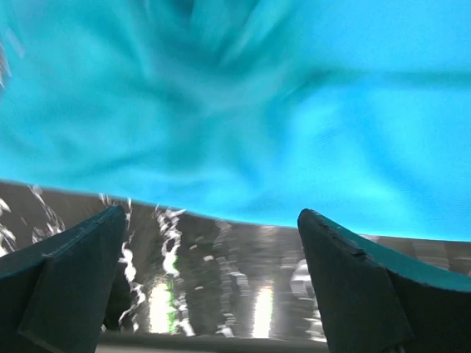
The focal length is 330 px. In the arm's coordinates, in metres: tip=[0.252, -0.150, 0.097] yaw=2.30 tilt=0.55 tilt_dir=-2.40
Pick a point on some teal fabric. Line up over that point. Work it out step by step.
Teal fabric: pixel (251, 98)
Spot straight below the gripper: (214, 172)
Gap right in the picture: about 0.022 m
Gap up in the picture: about 0.049 m
Picture right, in the arm's axes = (cos(yaw), sin(yaw)) = (cos(2.30), sin(2.30)) = (-0.666, 0.746)
Picture up, in the arm's axes = (-sin(yaw), cos(yaw)) = (-0.746, -0.666)
Move = gap right * picture right + gap up * picture up = 0.022 * (-0.666, 0.746) + 0.049 * (-0.746, -0.666) = (-0.051, -0.016) m
New position = tip + move = (0.252, -0.150) + (-0.051, -0.016) = (0.201, -0.166) m
Length of the move = sqrt((-0.051)^2 + (-0.016)^2) = 0.053 m
Lined up to begin with (within 0.02 m)? 0.053 >= 0.02, so no
